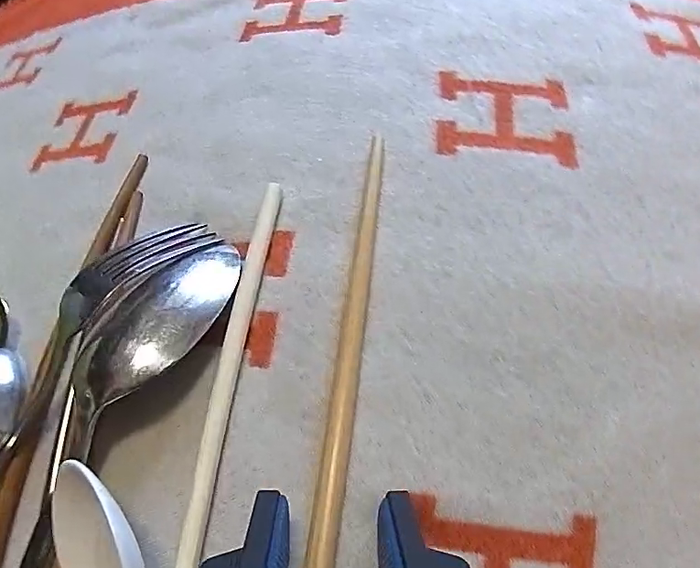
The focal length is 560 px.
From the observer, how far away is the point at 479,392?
0.14 metres

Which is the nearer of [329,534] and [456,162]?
[329,534]

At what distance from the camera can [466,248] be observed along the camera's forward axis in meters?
0.16

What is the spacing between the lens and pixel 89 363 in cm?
14.9

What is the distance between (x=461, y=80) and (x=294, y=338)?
4.52 inches

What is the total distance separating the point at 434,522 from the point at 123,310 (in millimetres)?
102

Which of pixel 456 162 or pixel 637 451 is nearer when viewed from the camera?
pixel 637 451

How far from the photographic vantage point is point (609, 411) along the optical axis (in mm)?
126

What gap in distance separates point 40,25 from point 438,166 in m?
0.30

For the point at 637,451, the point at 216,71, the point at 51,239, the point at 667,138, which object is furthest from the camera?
the point at 216,71

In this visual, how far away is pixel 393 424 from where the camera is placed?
0.14m

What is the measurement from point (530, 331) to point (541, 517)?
0.157ft

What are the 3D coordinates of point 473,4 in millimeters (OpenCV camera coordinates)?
(54, -125, 222)

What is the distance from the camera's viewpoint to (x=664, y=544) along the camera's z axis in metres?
0.11

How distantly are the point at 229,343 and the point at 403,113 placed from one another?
0.327ft

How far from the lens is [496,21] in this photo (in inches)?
8.36

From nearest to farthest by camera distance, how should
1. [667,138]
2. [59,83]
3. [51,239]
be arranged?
[667,138] → [51,239] → [59,83]

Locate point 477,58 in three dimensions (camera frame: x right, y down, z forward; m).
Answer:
(0.049, -0.088, 0.201)

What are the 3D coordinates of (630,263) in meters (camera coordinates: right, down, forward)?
(0.079, -0.008, 0.146)

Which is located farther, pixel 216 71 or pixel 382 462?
pixel 216 71

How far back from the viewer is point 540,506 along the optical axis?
118 millimetres

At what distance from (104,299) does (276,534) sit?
3.59 inches

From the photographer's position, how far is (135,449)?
0.14 meters
